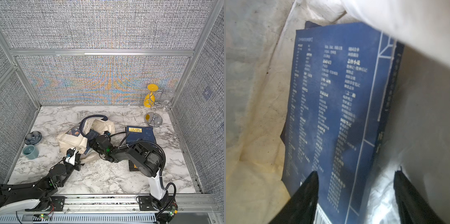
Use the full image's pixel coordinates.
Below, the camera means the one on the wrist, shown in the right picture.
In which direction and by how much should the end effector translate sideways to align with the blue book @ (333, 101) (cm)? 2.0 centimeters left.
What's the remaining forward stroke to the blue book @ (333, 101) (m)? 0.037 meters.
